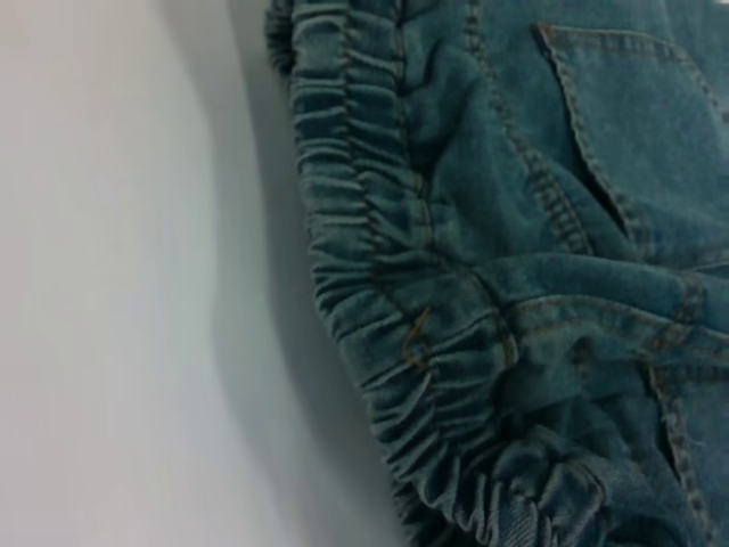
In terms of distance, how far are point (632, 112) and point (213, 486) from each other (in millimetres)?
240

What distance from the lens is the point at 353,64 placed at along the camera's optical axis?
0.695 ft

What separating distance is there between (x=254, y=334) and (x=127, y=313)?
0.034m

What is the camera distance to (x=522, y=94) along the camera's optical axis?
0.879 feet

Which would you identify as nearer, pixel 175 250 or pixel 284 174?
pixel 175 250

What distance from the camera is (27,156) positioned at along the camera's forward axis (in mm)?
174

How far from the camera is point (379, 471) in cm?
19.5

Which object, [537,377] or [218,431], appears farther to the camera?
[537,377]

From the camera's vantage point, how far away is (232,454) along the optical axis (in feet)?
0.577

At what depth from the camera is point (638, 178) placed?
0.957ft

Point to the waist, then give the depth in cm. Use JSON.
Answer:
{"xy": [376, 286], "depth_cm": 19.5}

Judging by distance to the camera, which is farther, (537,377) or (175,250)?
(537,377)

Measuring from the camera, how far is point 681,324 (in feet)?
0.726

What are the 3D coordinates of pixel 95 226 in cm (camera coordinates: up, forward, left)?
(1.3, 17.7, 6.6)

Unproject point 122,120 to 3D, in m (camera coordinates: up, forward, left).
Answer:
(0.043, 0.190, 0.063)

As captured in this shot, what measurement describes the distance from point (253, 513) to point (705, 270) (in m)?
0.204

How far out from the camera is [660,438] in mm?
247
